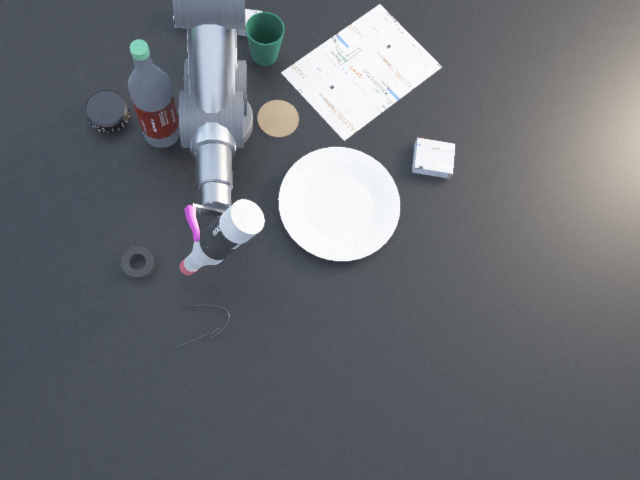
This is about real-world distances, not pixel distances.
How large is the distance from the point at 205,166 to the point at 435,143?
0.516 m

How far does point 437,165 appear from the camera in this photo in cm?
142.0

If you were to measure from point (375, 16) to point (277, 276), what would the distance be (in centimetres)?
65.8

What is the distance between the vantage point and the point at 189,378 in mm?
1263

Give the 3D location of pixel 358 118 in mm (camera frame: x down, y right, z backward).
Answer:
(-263, 83, -1468)

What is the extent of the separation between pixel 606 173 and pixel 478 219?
0.318m

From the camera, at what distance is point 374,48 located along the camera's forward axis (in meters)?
1.528

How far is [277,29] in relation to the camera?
144.4 centimetres

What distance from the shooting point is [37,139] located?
1.384 metres

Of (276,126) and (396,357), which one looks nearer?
(396,357)

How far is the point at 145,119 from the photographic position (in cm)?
129.4

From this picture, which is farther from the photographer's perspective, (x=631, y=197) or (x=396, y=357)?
(x=631, y=197)

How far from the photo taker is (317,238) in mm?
1364

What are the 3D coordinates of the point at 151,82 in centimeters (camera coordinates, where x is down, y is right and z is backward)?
(-27.9, -29.8, -120.0)

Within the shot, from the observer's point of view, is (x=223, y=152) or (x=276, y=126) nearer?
(x=223, y=152)

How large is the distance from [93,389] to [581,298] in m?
0.971

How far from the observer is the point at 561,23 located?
5.243ft
